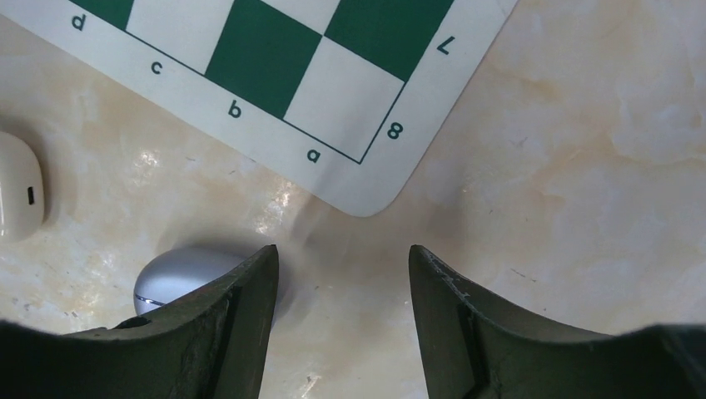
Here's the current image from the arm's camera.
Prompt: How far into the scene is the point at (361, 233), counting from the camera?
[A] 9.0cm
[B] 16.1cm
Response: B

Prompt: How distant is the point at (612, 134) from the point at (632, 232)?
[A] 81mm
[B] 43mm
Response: B

